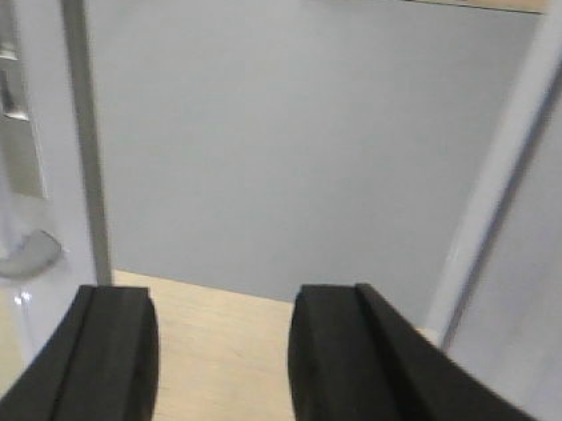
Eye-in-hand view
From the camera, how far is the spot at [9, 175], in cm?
40.7cm.
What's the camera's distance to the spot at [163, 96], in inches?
75.3in.
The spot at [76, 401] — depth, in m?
0.087m.
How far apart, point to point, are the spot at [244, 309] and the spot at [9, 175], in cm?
97.0cm.
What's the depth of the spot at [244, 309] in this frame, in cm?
134.7cm.
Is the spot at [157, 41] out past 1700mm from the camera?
Yes.
